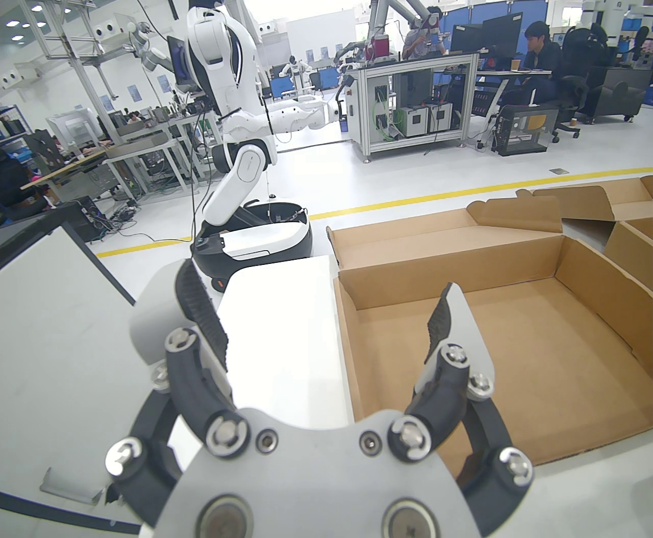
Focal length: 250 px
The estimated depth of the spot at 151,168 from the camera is 11.2 ft.
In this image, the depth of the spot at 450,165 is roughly 7.8 ft.
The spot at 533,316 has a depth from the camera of 1.0 ft.
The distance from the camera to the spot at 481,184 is 6.6 ft.
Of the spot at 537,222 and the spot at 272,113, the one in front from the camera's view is the spot at 537,222.
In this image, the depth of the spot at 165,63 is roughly 7.3 ft.
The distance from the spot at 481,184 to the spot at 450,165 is 1.6 ft.
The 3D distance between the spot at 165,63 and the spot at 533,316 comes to 11.0 ft.
